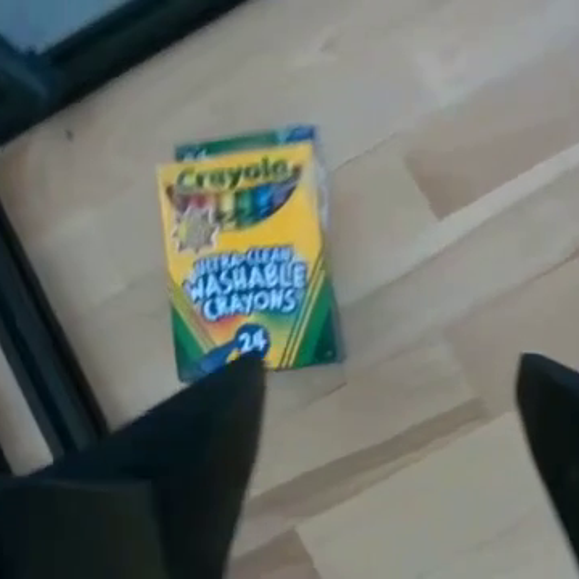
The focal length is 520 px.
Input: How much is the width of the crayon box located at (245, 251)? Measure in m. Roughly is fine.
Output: 0.07 meters.
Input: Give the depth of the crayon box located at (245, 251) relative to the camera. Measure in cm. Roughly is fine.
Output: 22 centimeters.
